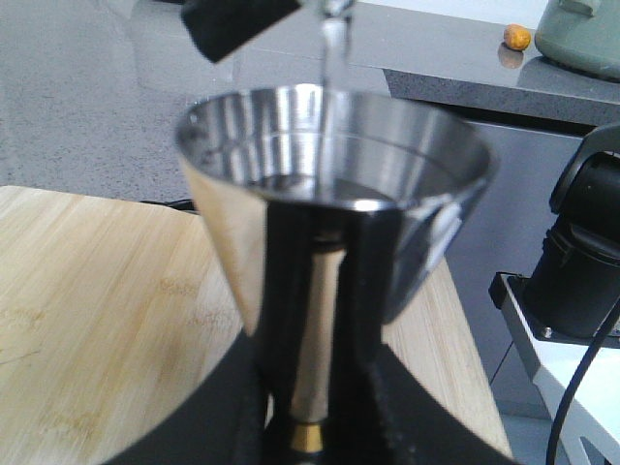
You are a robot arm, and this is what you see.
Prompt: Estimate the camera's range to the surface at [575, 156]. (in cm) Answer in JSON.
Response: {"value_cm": 38.5}

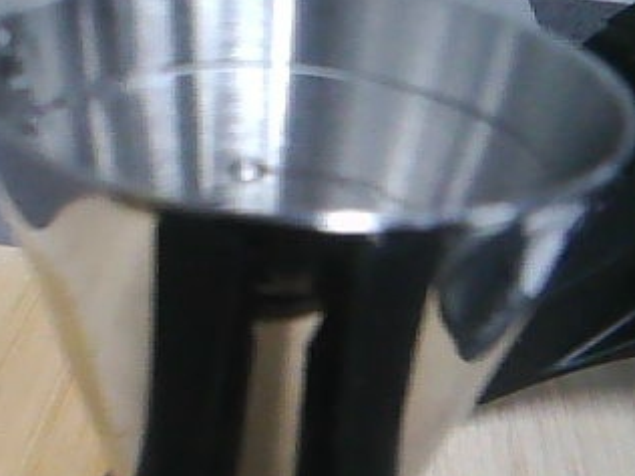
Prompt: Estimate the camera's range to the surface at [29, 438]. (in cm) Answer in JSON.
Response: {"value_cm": 25.1}

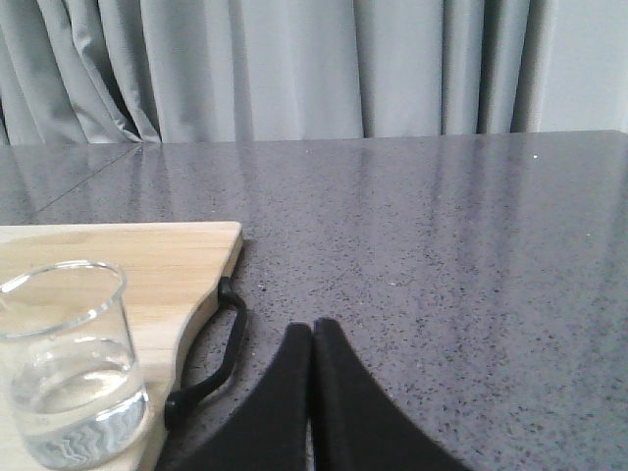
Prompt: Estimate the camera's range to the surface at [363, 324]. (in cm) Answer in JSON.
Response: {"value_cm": 27.8}

